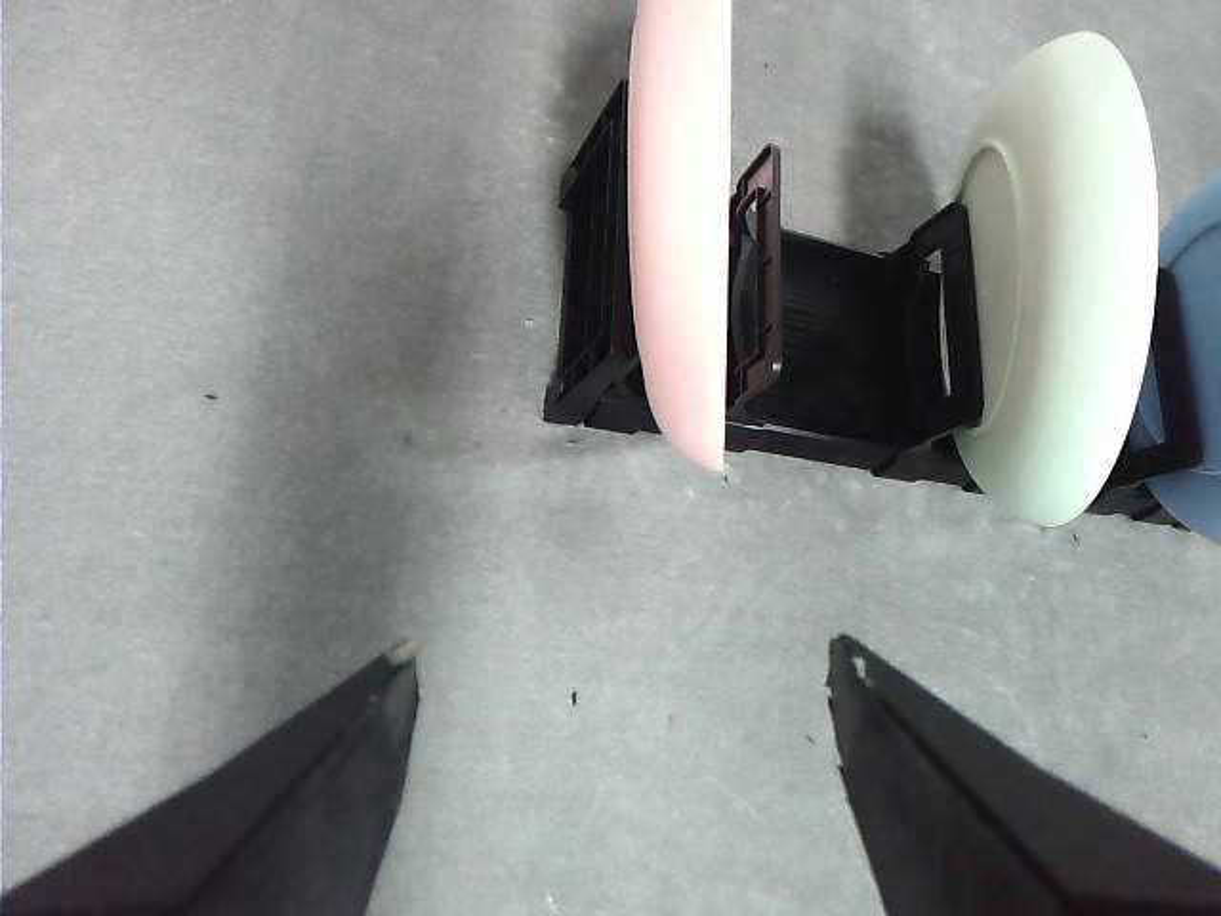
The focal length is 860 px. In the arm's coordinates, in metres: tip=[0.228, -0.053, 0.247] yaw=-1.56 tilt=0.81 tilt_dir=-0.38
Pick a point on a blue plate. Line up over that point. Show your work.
Blue plate: at (1189, 495)
Going straight down, the gripper lands at: (399, 753)
Gap right in the picture: about 0.364 m
Gap up in the picture: about 0.123 m
Picture right, in the arm's axes = (cos(yaw), sin(yaw)) = (cos(-1.56), sin(-1.56)) = (0.011, -1.000)
Picture up, in the arm's axes = (-sin(yaw), cos(yaw)) = (1.000, 0.011)
Move = gap right * picture right + gap up * picture up = 0.364 * (0.011, -1.000) + 0.123 * (1.000, 0.011) = (0.127, -0.363) m
Target = tip + move = (0.228, -0.053) + (0.127, -0.363) = (0.355, -0.416) m
Distance to move = sqrt(0.127^2 + (-0.363)^2) = 0.385 m
Already lined up (within 0.02 m)? 0.385 >= 0.02, so no
